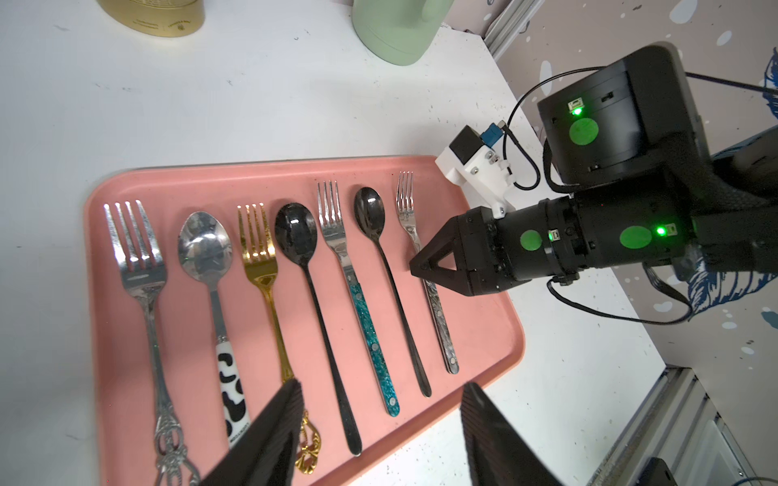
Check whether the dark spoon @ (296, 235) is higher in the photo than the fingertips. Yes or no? Yes
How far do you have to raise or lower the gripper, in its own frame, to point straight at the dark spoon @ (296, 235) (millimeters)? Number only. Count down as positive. 25
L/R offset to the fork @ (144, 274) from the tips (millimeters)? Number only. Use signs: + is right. -183
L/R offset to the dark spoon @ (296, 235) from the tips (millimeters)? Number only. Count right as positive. -82
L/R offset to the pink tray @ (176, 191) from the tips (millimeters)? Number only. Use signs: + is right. -184
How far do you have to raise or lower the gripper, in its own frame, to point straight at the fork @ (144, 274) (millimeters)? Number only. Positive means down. 29
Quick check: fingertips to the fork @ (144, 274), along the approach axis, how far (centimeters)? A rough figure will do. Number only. 11
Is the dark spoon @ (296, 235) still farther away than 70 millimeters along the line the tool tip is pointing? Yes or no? Yes
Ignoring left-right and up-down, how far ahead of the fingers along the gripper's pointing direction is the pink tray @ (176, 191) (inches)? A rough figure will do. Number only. 7
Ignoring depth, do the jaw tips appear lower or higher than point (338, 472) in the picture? Higher
